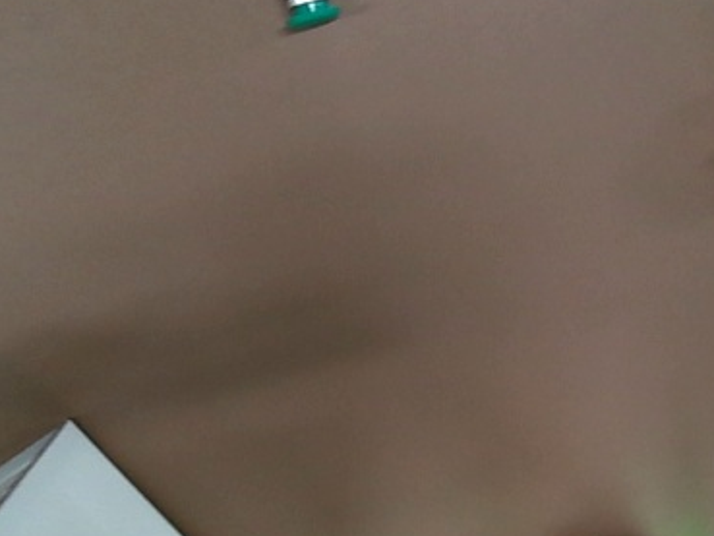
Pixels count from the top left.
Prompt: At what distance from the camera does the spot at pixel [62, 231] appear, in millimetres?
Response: The spot at pixel [62, 231] sits about 601 millimetres away.

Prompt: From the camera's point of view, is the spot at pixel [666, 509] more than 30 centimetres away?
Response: Yes.

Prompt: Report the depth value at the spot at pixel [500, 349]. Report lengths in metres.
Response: I'd estimate 0.618 metres.

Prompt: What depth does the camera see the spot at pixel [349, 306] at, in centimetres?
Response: 61.1 centimetres from the camera.

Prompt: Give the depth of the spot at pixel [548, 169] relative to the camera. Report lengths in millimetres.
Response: The camera is 569 millimetres from the spot at pixel [548, 169].

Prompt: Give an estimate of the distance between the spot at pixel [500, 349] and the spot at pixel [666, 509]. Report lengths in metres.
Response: I'd say 0.234 metres.

